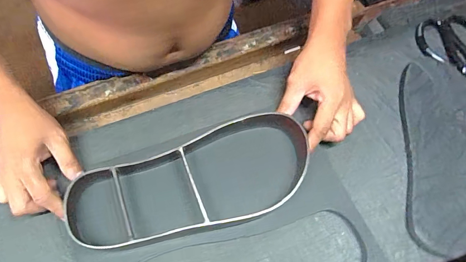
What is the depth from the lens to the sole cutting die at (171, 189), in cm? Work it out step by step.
Edge pixels: (67, 230), (308, 149)
Actual size across the view ≈ 30.6 cm
Size in the image = sqrt((308 - 67)^2 + (230 - 149)^2) = 254 px
Focal length ≈ 320 px
Distance from the camera = focal length * actual size / size in the image = 320 * 30.6 / 254 = 38.6 cm
